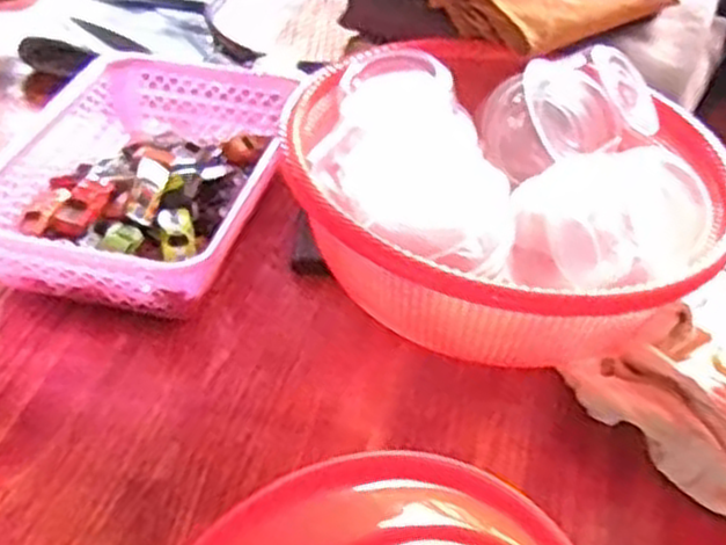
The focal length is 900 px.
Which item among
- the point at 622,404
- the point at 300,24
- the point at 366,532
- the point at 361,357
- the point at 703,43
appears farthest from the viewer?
the point at 300,24

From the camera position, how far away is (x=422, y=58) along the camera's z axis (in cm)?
71.3

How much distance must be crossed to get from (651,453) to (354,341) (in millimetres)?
230

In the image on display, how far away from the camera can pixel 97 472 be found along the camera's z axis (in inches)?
23.31

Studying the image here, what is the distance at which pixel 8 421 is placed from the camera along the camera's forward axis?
0.625 meters

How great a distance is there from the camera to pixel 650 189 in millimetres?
660

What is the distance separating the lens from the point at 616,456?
61.7 centimetres

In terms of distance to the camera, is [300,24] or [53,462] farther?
[300,24]

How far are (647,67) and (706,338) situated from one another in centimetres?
27.7

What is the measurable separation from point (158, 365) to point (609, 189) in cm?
35.7

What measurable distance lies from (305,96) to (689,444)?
1.275ft

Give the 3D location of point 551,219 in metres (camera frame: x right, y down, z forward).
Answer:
(0.138, -0.039, 0.657)

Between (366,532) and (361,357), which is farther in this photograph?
(361,357)

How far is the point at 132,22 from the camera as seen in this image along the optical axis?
1.062 m

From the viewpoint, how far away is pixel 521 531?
16.15 inches

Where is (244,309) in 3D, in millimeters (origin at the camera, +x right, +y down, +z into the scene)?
(-94, 29, 719)

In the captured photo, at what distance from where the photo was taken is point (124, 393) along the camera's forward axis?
64.5 centimetres

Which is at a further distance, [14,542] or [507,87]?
[507,87]

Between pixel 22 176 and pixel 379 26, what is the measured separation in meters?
0.376

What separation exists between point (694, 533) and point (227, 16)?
784 mm

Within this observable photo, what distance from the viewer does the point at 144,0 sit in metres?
1.081

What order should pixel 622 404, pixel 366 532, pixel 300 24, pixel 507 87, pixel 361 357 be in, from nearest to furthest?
pixel 366 532
pixel 622 404
pixel 361 357
pixel 507 87
pixel 300 24

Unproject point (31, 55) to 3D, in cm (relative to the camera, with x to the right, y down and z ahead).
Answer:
(-36.8, -24.2, 101.1)
